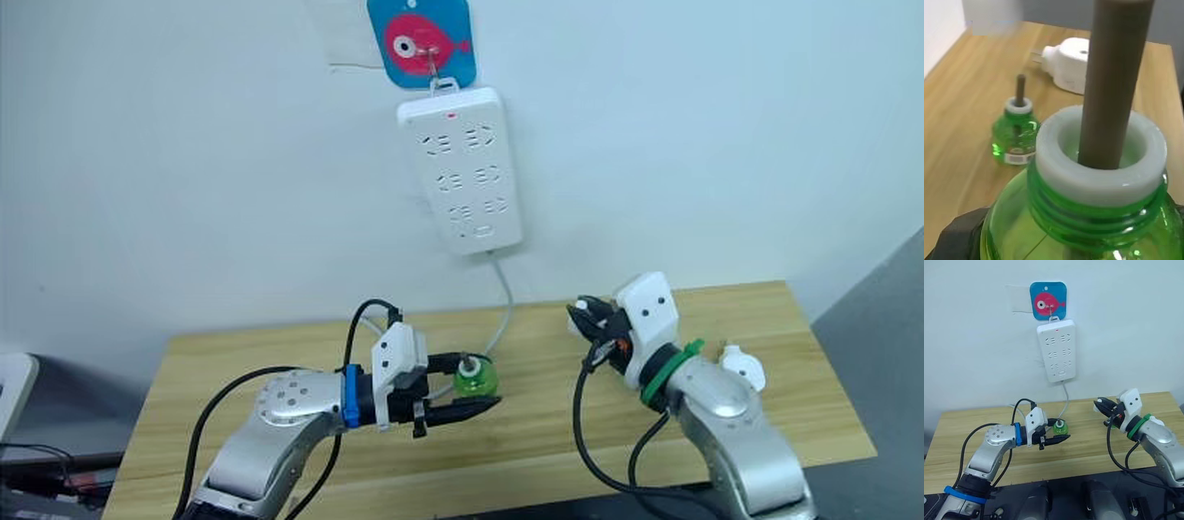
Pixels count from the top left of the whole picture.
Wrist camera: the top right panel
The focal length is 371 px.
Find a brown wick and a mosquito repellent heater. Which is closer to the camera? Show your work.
Brown wick: at (1114, 73), depth ≈ 5.5 cm
Mosquito repellent heater: at (1070, 61), depth ≈ 39.9 cm
Compare the depths: 5.5 < 39.9
Answer: brown wick
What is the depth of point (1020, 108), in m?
0.308
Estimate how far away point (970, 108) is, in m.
0.397
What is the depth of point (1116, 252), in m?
0.065
